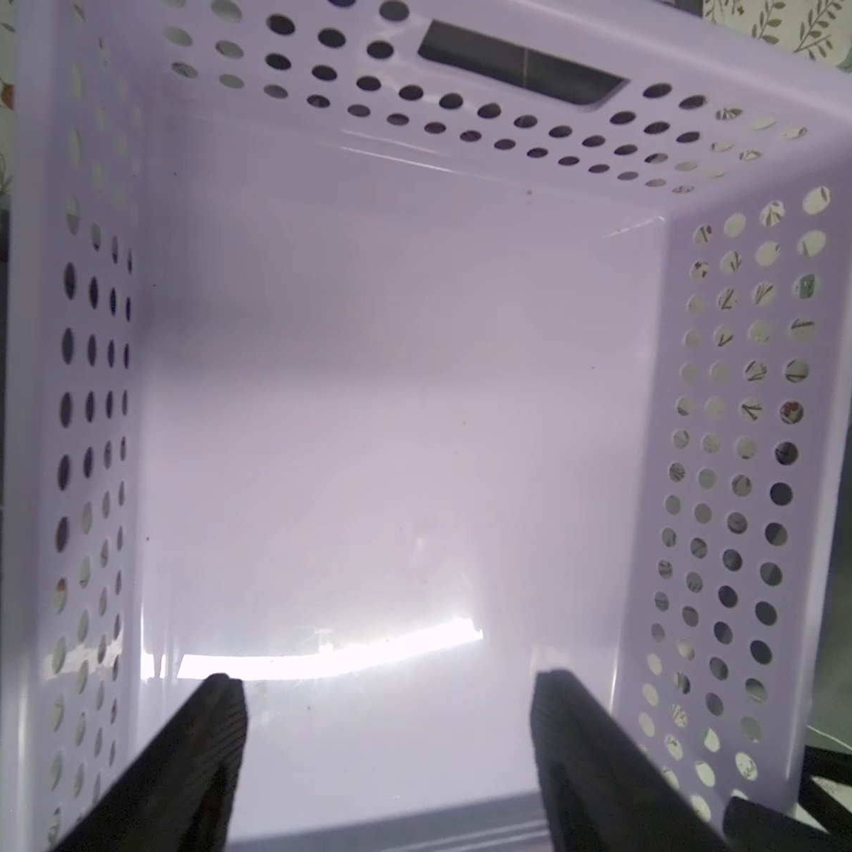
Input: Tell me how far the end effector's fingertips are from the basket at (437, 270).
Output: 0.161 m, roughly.
